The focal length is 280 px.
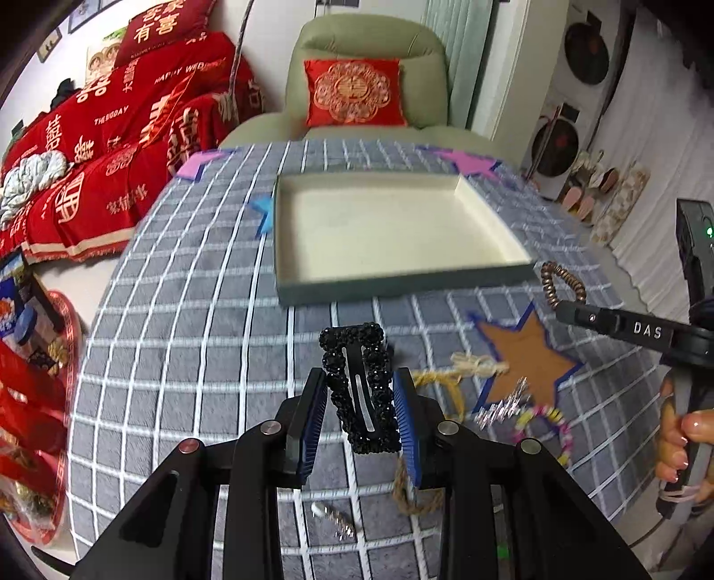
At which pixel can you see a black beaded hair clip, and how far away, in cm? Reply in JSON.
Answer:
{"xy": [362, 387], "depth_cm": 12.4}

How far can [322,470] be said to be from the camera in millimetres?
166

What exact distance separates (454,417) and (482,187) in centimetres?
43.3

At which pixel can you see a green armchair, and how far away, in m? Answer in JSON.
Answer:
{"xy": [425, 83], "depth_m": 0.945}

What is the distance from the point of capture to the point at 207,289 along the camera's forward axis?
0.817 feet

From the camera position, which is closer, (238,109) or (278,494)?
(278,494)

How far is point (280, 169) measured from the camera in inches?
16.25

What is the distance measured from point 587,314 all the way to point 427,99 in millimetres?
1272

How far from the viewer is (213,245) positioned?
0.945ft

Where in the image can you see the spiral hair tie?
(562, 283)

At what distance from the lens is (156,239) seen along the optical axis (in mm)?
288

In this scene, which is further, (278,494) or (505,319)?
(505,319)

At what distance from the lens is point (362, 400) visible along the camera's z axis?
4.84 inches

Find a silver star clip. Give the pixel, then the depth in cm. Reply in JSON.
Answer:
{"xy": [504, 406], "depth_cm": 20.1}

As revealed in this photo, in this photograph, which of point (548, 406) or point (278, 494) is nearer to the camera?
point (278, 494)

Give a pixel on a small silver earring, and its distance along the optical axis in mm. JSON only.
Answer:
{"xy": [335, 520], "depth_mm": 144}

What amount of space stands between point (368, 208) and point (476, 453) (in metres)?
0.333

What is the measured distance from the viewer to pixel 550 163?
1.401 metres

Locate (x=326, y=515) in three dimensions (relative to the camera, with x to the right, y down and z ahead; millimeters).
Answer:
(-23, 142, 146)

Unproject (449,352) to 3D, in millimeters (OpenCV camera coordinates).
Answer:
(79, 42, 233)

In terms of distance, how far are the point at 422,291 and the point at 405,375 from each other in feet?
0.557

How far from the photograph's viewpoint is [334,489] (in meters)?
0.159

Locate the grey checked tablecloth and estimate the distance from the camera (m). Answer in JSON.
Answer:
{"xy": [179, 357], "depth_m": 0.202}
